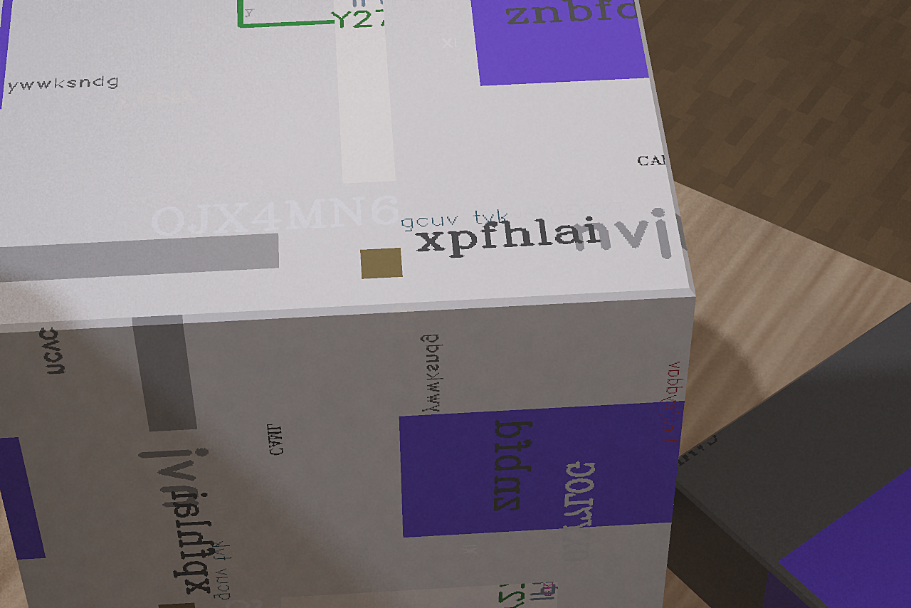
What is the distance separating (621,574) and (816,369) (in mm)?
140

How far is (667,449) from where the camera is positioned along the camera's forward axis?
12.33 inches

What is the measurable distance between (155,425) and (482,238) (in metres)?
0.050

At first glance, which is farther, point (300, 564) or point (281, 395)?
point (300, 564)

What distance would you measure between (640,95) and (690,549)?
0.515ft

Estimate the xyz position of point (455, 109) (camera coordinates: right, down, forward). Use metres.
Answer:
(0.000, -0.027, 0.314)

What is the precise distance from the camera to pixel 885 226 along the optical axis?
1813 mm

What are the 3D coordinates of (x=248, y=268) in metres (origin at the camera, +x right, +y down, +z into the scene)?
(-0.027, -0.005, 0.293)

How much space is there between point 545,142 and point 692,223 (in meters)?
0.226

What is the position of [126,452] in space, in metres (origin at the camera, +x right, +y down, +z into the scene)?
(-0.045, 0.020, 0.306)

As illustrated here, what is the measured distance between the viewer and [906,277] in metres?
1.774

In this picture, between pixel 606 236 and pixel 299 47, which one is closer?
pixel 606 236

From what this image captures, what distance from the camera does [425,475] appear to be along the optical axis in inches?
12.35

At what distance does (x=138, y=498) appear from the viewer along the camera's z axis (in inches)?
12.32

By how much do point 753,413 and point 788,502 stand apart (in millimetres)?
23

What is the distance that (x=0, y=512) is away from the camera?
1.553 ft

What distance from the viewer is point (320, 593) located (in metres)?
0.332

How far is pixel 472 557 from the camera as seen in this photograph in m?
0.328

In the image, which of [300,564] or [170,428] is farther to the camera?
[300,564]

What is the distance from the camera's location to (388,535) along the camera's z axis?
1.060 feet

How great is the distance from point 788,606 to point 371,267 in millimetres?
167
